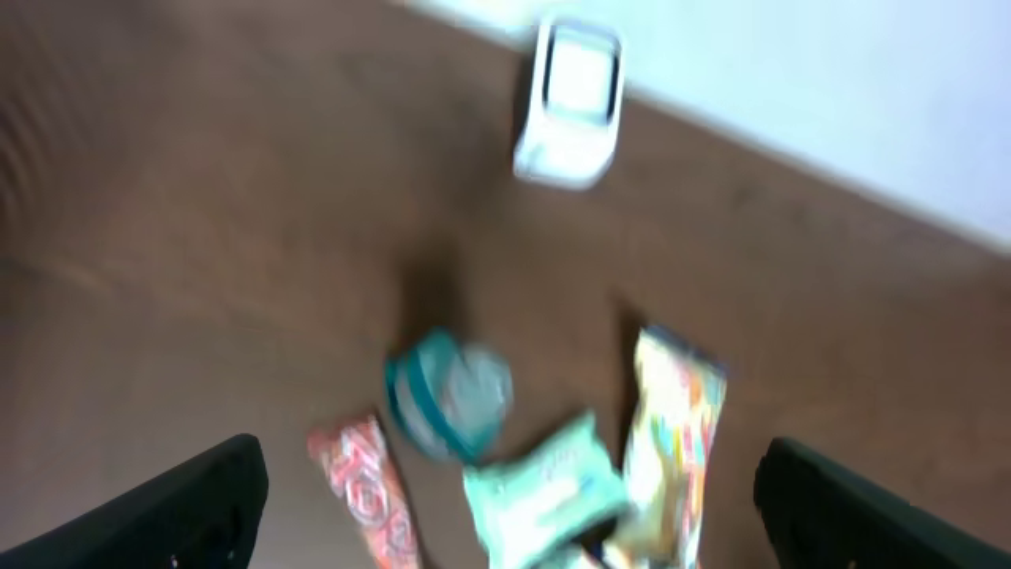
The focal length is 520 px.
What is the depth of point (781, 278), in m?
0.579
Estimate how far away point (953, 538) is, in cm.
6.0
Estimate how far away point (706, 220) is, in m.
0.565
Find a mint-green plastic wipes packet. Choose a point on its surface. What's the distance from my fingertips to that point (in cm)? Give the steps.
Where the fingertips would meet: at (503, 467), depth ~ 9.5 cm
Mint-green plastic wipes packet: at (539, 498), depth ~ 38.4 cm
Ahead = object depth - fingertip depth = 38.4 - 9.5 = 28.9 cm
Right of the fingertips ~ 2.4 cm
Down from the fingertips ~ 12.6 cm
Straight-line distance = sqrt(ahead**2 + right**2 + down**2) = sqrt(28.9**2 + 2.4**2 + 12.6**2) = 31.6 cm
